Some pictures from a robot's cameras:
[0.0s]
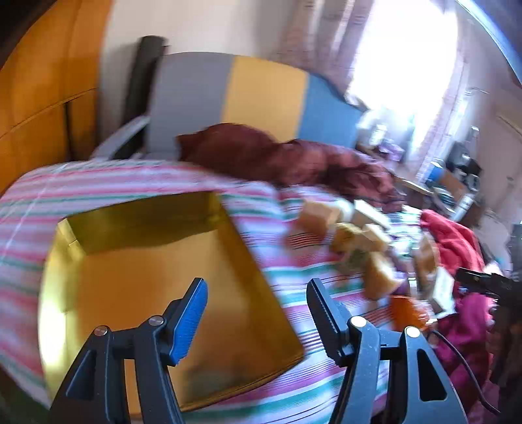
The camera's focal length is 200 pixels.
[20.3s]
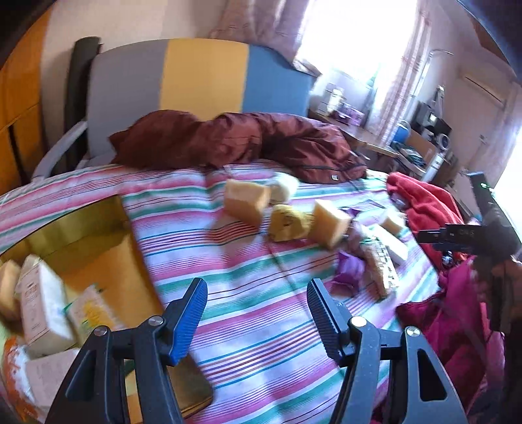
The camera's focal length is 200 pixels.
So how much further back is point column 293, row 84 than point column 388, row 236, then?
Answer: Approx. 46 cm.
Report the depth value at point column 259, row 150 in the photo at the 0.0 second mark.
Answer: Approx. 42 cm.
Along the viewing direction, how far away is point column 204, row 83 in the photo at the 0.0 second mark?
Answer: Approx. 74 cm.
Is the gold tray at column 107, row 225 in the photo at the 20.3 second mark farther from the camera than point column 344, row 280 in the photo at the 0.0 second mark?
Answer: No.
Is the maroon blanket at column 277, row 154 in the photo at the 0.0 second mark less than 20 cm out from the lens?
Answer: No.
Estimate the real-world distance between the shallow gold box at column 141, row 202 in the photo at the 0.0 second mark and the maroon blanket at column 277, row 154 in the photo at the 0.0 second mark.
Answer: Approx. 28 cm.
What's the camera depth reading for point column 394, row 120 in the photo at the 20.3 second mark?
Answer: Approx. 120 cm.
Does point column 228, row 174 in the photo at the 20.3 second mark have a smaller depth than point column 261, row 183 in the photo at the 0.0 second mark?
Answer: Yes.
